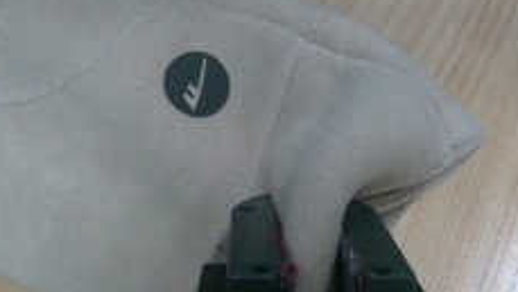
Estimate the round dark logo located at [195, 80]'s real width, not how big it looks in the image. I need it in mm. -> Around 17 mm
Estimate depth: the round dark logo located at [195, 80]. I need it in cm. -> Around 12.6 cm
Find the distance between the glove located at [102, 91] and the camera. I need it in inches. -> Around 4.9 in
